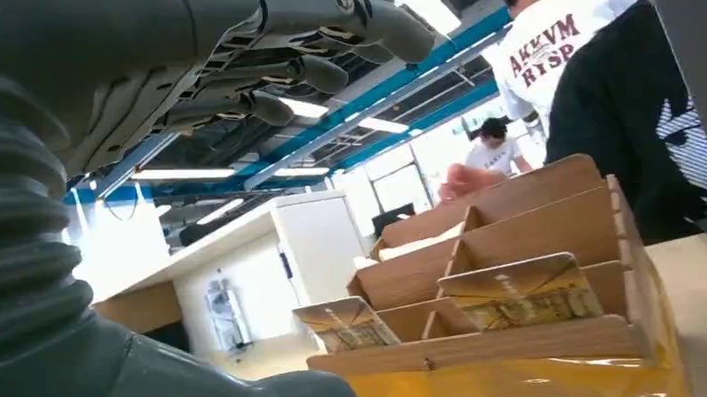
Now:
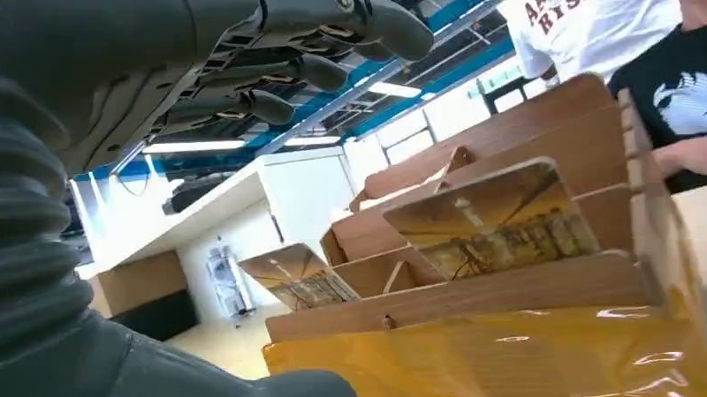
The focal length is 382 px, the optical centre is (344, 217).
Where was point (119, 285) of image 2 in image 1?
[115, 316]
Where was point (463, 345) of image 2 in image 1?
[493, 385]
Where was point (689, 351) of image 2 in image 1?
[671, 393]
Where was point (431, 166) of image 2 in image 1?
[445, 222]
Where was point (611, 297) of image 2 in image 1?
[613, 350]
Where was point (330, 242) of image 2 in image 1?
[356, 287]
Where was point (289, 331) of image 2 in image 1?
[330, 370]
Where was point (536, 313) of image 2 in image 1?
[555, 360]
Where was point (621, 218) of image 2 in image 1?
[615, 286]
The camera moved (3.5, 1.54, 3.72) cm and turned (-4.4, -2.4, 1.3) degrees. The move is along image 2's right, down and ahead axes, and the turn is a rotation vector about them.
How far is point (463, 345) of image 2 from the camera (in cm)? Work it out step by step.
In image 1: (493, 385)
Lens distortion: small
Corrected for the turn = (493, 385) rotated by (4.4, 2.4, -1.3) degrees = (510, 350)
Disparity in x = 510 - 463 = 47 px
Pixels from centre = 510 - 344 = 166 px
Depth = (focal length × move right - pixels from centre × move ahead) / disparity = (382 × 3.5 - 166 × 3.72) / 47 = (1337 - 617.52) / 47 = 719.48 / 47 = 15.3 cm
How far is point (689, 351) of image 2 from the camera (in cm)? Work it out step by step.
In image 1: (671, 393)
Lens distortion: small
Corrected for the turn = (671, 393) rotated by (4.4, 2.4, -1.3) degrees = (692, 357)
Disparity in y = 357 - 351 = 6 px, too small to triangulate
Depth by eye ≈ 10.3 cm
